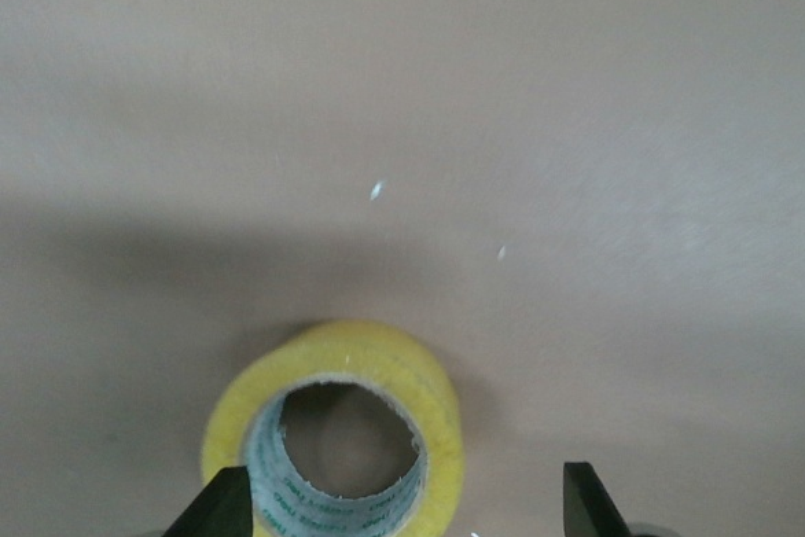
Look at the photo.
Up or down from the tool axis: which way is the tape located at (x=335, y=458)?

Down

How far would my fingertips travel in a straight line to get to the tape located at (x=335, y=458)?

Approx. 11.1 centimetres

